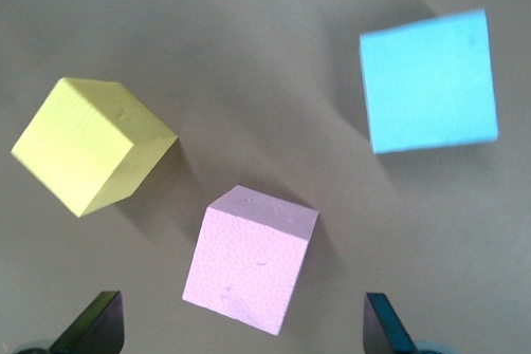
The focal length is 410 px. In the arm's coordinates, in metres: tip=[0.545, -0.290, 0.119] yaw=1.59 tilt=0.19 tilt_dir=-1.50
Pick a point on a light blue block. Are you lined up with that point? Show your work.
Light blue block: pixel (426, 69)
Spot straight below the gripper: (273, 260)
Error right in the picture ≈ 0.079 m
Error up in the picture ≈ 0.102 m
Picture right, in the arm's axes = (cos(yaw), sin(yaw)) = (cos(1.59), sin(1.59)) = (-0.019, 1.000)
Picture up, in the arm's axes = (-sin(yaw), cos(yaw)) = (-1.000, -0.019)
Move = error right × picture right + error up × picture up = 0.079 × (-0.019, 1.000) + 0.102 × (-1.000, -0.019) = (-0.104, 0.077) m
New position = tip + move = (0.545, -0.290) + (-0.104, 0.077) = (0.441, -0.213) m
Distance to move = √((-0.104)² + 0.077²) = 0.129 m
Lined up (within 0.02 m)? 0.129 ≥ 0.02, so no
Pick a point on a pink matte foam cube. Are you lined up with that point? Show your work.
Pink matte foam cube: pixel (255, 235)
Spot straight below the gripper: (273, 260)
Error right in the picture ≈ -0.010 m
Error up in the picture ≈ 0.014 m
Picture right, in the arm's axes = (cos(yaw), sin(yaw)) = (cos(1.59), sin(1.59)) = (-0.019, 1.000)
Picture up, in the arm's axes = (-sin(yaw), cos(yaw)) = (-1.000, -0.019)
Move = error right × picture right + error up × picture up = -0.010 × (-0.019, 1.000) + 0.014 × (-1.000, -0.019) = (-0.014, -0.010) m
New position = tip + move = (0.545, -0.290) + (-0.014, -0.010) = (0.531, -0.300) m
Distance to move = √((-0.014)² + (-0.010)²) = 0.017 m
Lined up (within 0.02 m)? 0.017 < 0.02, so yes
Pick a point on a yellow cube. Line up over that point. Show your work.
Yellow cube: pixel (92, 143)
Spot straight below the gripper: (273, 260)
Error right in the picture ≈ -0.107 m
Error up in the picture ≈ 0.066 m
Picture right, in the arm's axes = (cos(yaw), sin(yaw)) = (cos(1.59), sin(1.59)) = (-0.019, 1.000)
Picture up, in the arm's axes = (-sin(yaw), cos(yaw)) = (-1.000, -0.019)
Move = error right × picture right + error up × picture up = -0.107 × (-0.019, 1.000) + 0.066 × (-1.000, -0.019) = (-0.064, -0.108) m
New position = tip + move = (0.545, -0.290) + (-0.064, -0.108) = (0.481, -0.398) m
Distance to move = √((-0.064)² + (-0.108)²) = 0.126 m
Lined up already (within 0.02 m)? 0.126 ≥ 0.02, so no
